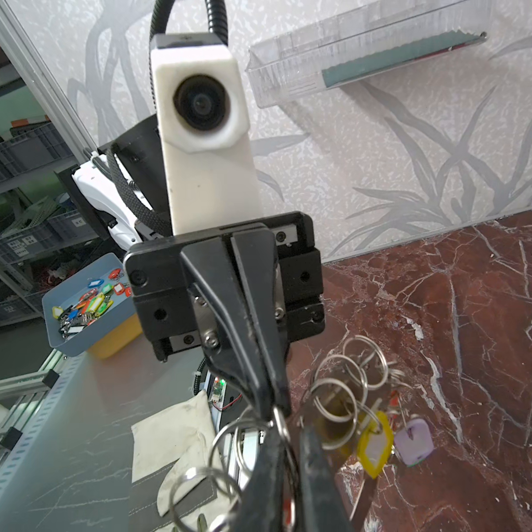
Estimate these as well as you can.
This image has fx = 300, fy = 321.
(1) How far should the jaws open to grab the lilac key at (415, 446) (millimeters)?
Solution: 52mm.
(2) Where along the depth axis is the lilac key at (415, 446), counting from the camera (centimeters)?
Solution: 36.9cm.
